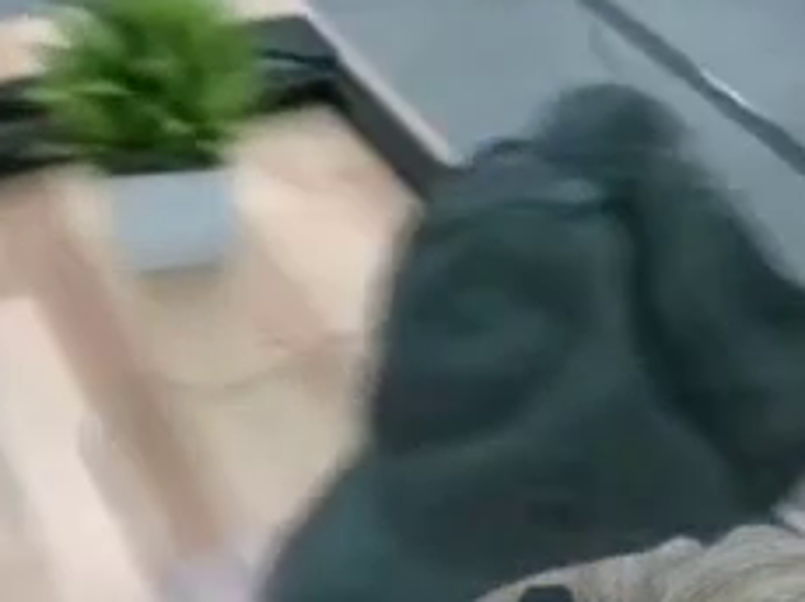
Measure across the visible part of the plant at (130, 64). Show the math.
Real size ≈ 8.9 cm
Opposite edges: (64, 22), (232, 129)
Size in pixels = √((232 − 64)² + (129 − 22)²) = 199 px
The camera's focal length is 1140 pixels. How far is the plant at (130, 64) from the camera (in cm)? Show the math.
Distance = focal length × real size / size in pixels = 1140 × 8.9 / 199 = 51.0 cm
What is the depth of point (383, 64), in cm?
241.0
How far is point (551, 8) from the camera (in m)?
2.647
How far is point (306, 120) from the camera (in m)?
0.732
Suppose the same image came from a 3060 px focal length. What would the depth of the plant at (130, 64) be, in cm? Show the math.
Distance = focal length × real size / size in pixels = 3060 × 8.9 / 199 = 136.9 cm
